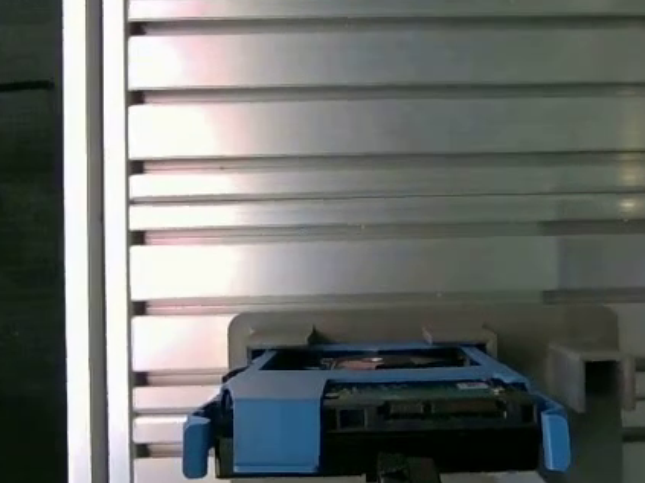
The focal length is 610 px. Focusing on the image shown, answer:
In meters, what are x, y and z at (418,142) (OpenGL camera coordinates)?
(0.055, 0.056, -0.341)

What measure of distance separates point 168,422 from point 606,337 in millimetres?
251

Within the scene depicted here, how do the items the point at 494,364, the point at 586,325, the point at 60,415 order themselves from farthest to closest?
the point at 60,415
the point at 586,325
the point at 494,364

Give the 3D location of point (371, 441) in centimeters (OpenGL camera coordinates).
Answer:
(1.5, -6.1, -18.4)

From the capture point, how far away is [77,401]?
346 mm

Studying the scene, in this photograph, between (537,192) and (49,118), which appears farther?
(49,118)

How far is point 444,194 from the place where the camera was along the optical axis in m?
0.340

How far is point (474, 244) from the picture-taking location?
338 millimetres

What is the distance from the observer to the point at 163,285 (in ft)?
1.139

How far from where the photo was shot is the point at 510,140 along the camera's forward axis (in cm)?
33.8

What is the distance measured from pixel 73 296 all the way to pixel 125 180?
0.071 meters

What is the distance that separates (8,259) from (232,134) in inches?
39.36

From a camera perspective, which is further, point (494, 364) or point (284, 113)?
point (284, 113)

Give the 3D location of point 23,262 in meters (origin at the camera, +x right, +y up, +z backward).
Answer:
(-0.561, -0.040, -1.180)

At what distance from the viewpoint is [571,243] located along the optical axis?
334 millimetres

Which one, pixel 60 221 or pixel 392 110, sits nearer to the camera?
pixel 392 110

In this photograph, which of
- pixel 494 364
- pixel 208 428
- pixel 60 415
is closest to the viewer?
pixel 208 428

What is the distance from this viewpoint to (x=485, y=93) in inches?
13.38

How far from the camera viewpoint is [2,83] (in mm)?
1199

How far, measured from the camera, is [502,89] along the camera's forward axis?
13.36 inches

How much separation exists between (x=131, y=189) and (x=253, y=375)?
0.557 ft

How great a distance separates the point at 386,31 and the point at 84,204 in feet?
0.647

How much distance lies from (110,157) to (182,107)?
49mm
